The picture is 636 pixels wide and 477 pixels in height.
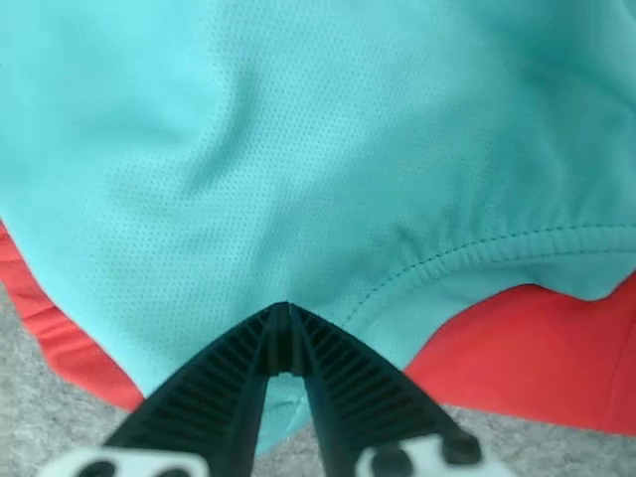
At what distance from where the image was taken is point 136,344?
4.47 inches

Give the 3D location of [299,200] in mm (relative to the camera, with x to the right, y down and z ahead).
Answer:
(-5, -11, 126)

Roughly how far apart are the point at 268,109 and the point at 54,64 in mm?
55

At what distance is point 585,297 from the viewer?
0.459ft

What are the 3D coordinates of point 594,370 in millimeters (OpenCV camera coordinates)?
(96, 45, 155)

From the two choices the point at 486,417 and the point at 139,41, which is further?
the point at 486,417

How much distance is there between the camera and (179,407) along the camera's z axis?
0.284 feet

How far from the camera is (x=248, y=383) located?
3.66 inches

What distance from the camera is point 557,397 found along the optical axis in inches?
6.26

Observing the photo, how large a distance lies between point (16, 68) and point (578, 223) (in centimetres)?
15.8

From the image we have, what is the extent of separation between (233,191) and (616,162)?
0.106m

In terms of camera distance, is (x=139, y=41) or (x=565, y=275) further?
(x=565, y=275)

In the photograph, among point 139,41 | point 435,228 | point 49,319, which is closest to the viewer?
point 139,41

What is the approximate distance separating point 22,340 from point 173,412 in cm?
12.2

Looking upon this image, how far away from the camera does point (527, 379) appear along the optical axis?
0.519 feet

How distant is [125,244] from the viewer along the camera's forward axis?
0.113m

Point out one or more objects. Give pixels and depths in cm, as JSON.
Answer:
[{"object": "red shirt", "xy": [527, 347], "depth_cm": 15.5}, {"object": "teal shirt", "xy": [299, 150], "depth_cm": 12.2}]

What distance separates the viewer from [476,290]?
0.483ft
